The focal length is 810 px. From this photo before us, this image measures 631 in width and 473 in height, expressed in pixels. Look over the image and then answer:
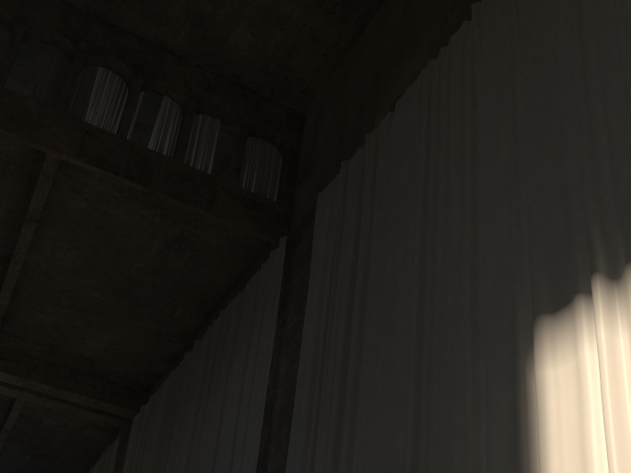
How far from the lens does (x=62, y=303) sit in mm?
15341

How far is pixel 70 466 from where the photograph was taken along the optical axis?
2200 cm

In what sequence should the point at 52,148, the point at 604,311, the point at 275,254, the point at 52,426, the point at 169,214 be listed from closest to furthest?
1. the point at 604,311
2. the point at 52,148
3. the point at 275,254
4. the point at 169,214
5. the point at 52,426

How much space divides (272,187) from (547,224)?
301 inches

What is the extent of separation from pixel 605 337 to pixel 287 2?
8786 mm

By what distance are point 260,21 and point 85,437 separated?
12292mm

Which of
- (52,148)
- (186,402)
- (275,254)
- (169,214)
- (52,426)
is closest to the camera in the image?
(52,148)

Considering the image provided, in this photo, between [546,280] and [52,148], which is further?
[52,148]

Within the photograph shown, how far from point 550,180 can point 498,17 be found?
257 centimetres

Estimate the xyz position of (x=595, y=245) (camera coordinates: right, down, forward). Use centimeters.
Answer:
(185, 6, 543)

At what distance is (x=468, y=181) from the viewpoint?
24.5 feet

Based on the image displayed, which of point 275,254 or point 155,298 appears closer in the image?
point 275,254

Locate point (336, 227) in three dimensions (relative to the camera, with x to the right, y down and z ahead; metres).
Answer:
(0.26, -0.10, 10.13)

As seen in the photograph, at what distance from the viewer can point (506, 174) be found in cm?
701

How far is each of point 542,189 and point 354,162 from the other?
437cm

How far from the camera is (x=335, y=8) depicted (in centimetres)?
1252

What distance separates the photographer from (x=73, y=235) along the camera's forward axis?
44.8 feet

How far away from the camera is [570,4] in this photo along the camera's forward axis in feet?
23.1

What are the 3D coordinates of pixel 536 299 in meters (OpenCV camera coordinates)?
(1.58, 0.45, 5.80)

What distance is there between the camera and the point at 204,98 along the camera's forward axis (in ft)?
43.2

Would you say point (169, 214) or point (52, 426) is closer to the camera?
point (169, 214)

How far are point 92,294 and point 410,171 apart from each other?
8.21 metres

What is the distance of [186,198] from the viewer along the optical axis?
470 inches
